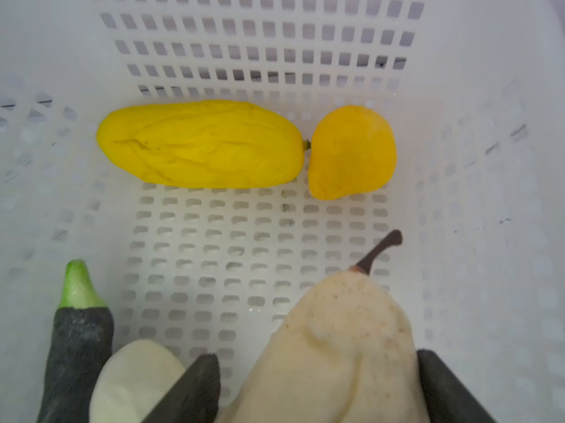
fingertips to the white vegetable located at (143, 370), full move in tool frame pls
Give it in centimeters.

In the gripper's frame, the offset from the fingertips to the white vegetable located at (143, 370) is 8.1 centimeters to the left, 4.7 centimeters down and 3.2 centimeters forward.

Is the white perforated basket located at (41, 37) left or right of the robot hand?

Hmm, left.

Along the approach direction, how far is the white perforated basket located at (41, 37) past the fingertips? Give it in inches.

The white perforated basket located at (41, 37) is 4.1 inches ahead.

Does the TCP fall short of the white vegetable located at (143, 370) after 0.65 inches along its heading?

yes

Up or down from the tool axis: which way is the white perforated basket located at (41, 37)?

To aim directly at the white perforated basket located at (41, 37), the end effector must shift, in its own frame, up.

